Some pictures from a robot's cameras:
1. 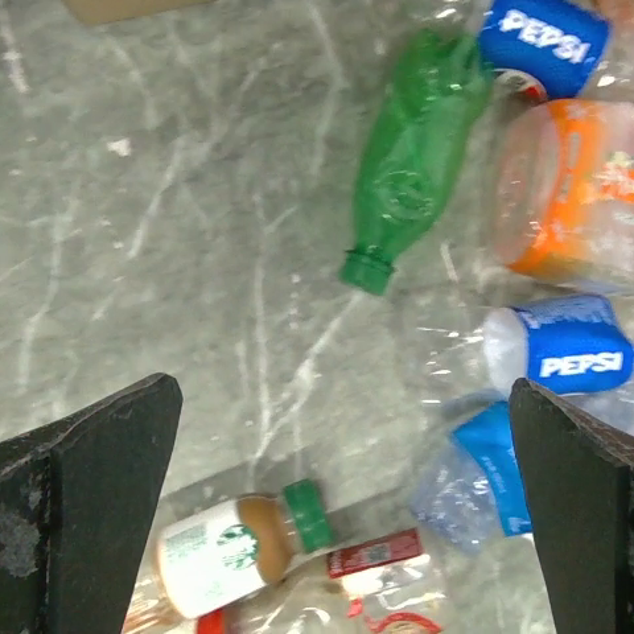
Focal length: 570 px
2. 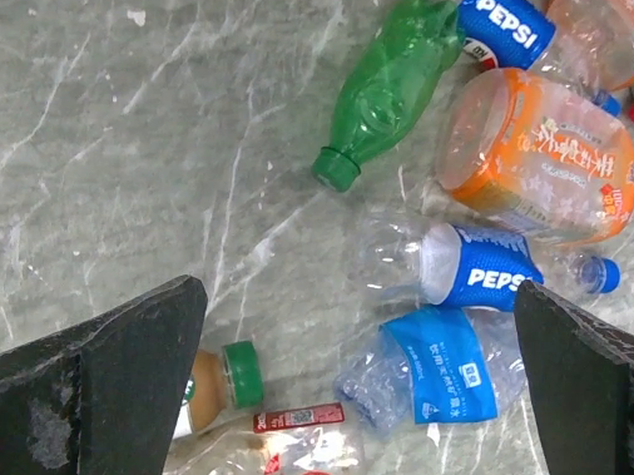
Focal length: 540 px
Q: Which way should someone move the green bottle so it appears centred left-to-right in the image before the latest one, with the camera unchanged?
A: left
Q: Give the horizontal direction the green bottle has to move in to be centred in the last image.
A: left
